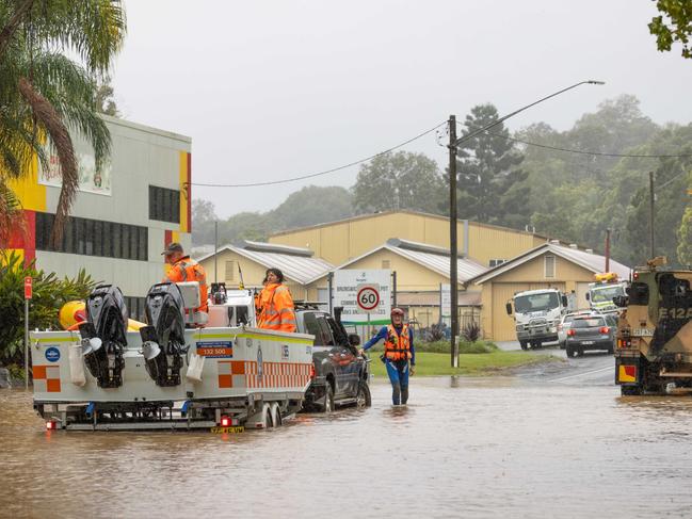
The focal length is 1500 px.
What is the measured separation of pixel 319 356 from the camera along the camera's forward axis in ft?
72.1

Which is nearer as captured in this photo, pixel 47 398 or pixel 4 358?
pixel 47 398

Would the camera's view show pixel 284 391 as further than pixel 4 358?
No

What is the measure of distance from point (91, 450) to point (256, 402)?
3.26m

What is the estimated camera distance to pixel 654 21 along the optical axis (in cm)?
1124

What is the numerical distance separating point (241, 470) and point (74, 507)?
2.78m

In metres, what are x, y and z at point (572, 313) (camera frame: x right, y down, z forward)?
(8.58, 2.06, 57.10)

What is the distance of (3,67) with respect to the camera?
96.9ft

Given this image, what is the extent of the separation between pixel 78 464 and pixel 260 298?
6675mm

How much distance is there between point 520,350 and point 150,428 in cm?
4596

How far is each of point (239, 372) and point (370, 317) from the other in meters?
27.8

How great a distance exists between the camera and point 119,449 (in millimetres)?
15937

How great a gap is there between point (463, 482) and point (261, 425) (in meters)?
6.36

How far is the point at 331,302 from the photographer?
4334 centimetres

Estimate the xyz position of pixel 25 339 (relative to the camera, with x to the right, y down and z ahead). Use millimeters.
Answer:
(-6807, 1696, 31904)

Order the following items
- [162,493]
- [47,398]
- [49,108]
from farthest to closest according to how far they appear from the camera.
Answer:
[49,108]
[47,398]
[162,493]

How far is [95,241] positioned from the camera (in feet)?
183

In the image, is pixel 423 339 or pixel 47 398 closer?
pixel 47 398

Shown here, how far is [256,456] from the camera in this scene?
49.1 ft

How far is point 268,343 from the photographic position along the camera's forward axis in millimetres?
18875

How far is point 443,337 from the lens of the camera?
2286 inches

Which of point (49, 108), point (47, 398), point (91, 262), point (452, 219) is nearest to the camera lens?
point (47, 398)

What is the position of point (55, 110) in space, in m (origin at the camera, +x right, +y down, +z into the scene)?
(-6.03, -3.11, 31.29)
